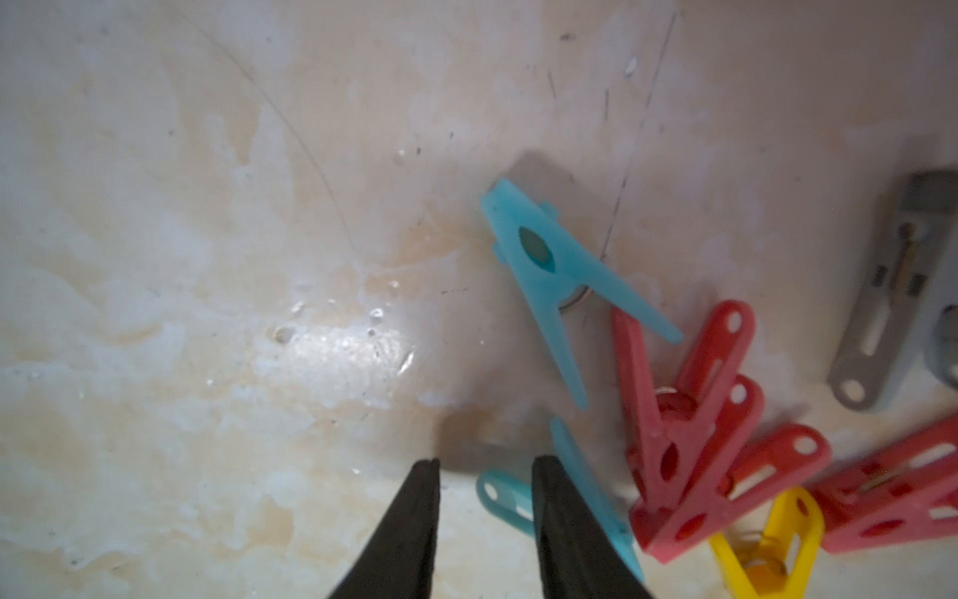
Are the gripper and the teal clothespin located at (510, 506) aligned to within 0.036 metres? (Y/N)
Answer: Y.
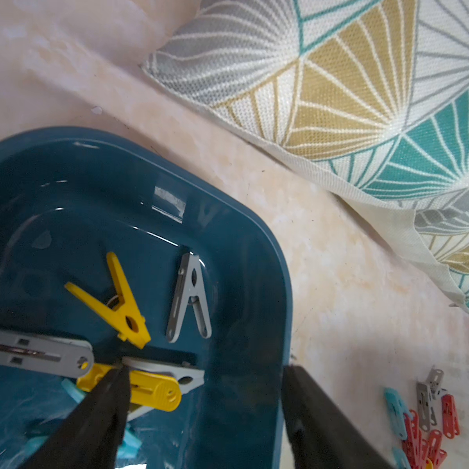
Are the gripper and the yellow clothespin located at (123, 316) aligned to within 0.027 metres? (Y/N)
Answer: N.
